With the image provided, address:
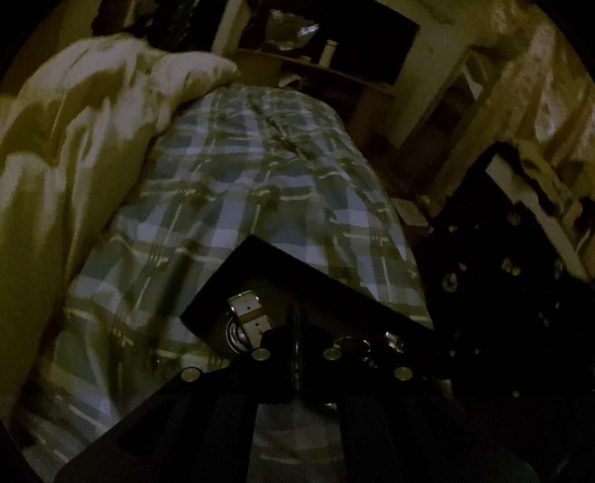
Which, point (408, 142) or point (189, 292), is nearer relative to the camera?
point (189, 292)

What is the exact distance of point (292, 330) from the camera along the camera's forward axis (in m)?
0.097

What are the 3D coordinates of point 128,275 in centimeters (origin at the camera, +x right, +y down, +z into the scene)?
(-14.6, 2.2, 15.7)

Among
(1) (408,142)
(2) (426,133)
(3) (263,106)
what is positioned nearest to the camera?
(3) (263,106)

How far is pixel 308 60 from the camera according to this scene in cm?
109.0

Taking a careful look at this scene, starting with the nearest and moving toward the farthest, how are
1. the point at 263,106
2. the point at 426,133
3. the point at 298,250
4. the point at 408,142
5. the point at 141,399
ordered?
the point at 141,399
the point at 298,250
the point at 263,106
the point at 426,133
the point at 408,142

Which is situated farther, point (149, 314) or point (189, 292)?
point (189, 292)

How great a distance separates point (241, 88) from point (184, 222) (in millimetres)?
504

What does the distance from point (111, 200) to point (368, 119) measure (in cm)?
163.0

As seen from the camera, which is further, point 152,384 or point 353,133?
point 353,133

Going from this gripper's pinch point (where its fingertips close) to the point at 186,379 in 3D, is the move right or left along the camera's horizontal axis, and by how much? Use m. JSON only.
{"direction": "left", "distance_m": 0.037}

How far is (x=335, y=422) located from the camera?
0.454 feet

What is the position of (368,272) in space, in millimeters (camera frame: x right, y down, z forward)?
(75, 23, 231)

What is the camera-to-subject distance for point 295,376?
0.071m

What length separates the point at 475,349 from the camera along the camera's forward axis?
1.065ft

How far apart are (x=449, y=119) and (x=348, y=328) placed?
1654mm

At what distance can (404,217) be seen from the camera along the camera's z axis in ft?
4.183

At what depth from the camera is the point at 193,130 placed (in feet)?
1.087

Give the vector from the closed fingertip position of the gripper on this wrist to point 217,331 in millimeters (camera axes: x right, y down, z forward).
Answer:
(-62, 30, 33)

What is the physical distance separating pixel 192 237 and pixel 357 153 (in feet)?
1.225

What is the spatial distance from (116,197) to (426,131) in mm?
1786

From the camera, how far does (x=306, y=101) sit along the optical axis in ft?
1.728

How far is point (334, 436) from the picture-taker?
5.17 inches

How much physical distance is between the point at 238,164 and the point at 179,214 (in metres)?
0.115

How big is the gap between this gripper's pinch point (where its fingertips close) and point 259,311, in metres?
0.023

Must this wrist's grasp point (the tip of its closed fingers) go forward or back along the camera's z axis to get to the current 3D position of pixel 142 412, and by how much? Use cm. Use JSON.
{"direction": "back", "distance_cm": 8.7}

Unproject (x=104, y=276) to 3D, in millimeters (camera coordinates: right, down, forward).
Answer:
(-157, 22, 135)
